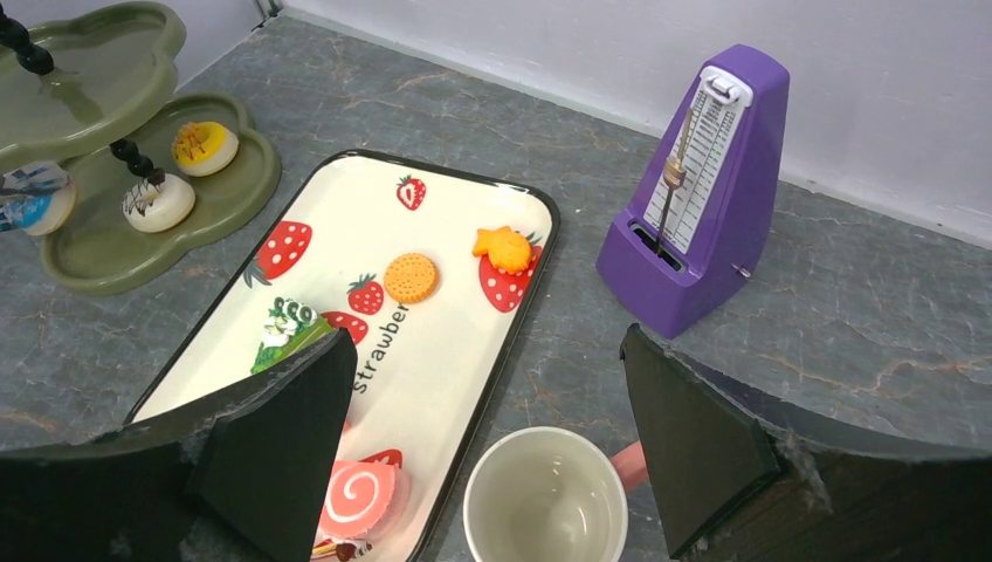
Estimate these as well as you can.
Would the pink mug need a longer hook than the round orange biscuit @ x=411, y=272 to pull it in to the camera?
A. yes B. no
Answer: B.
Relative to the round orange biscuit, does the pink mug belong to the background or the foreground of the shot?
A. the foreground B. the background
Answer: A.
